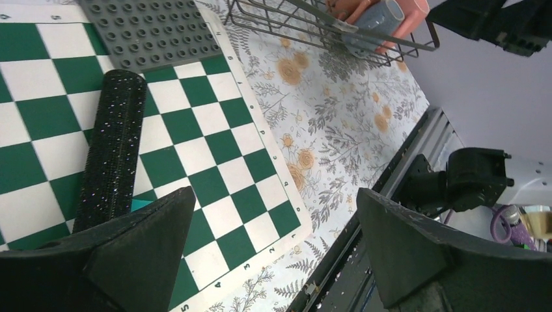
Considering only the vertical axis of the image, is the black glittery cylinder down or up from the mug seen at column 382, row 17?
down
Against the mug, is the black glittery cylinder positioned right or left in this shot?
left
Is the chessboard seen at column 209, row 149 located at a straight-line distance greater than 15cm from the gripper's fingertips? (Y/N)
Y
